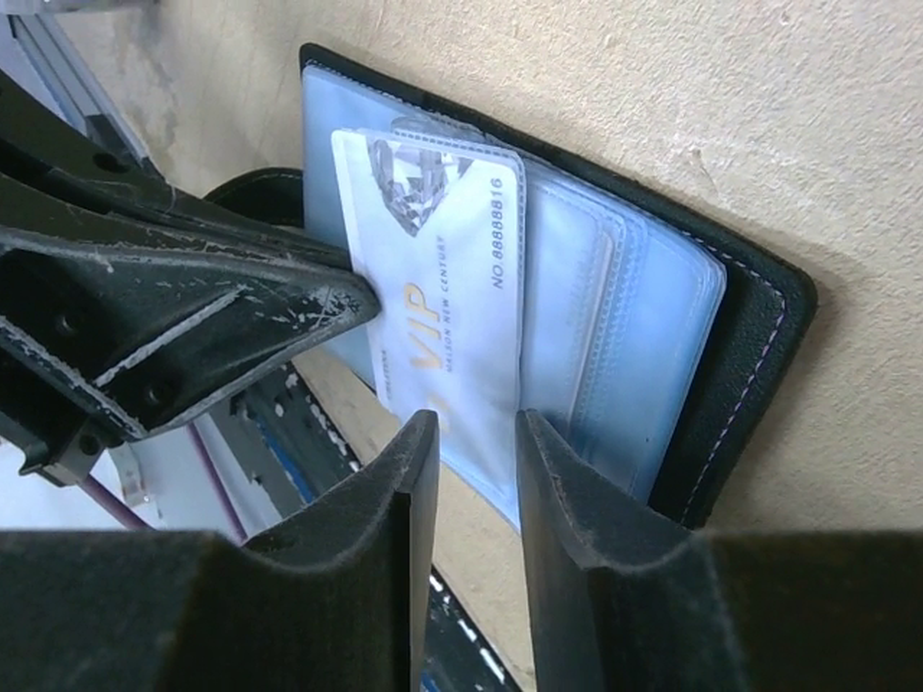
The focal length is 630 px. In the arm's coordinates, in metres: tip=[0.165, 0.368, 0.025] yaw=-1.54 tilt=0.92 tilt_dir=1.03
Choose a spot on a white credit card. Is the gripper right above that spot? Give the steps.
White credit card: pixel (433, 188)
Where the gripper would land: (502, 408)
Gap right in the picture ≈ -0.013 m
Gap up in the picture ≈ 0.052 m
Picture right, in the arm's axes = (cos(yaw), sin(yaw)) = (cos(-1.54), sin(-1.54)) = (0.031, -1.000)
Picture up, in the arm's axes = (-sin(yaw), cos(yaw)) = (1.000, 0.031)
Move = gap right × picture right + gap up × picture up = -0.013 × (0.031, -1.000) + 0.052 × (1.000, 0.031) = (0.052, 0.015) m
New position = tip + move = (0.165, 0.368) + (0.052, 0.015) = (0.217, 0.383) m
Distance to move = √(0.052² + 0.015²) = 0.054 m
Lined up (within 0.02 m)? 0.054 ≥ 0.02, so no
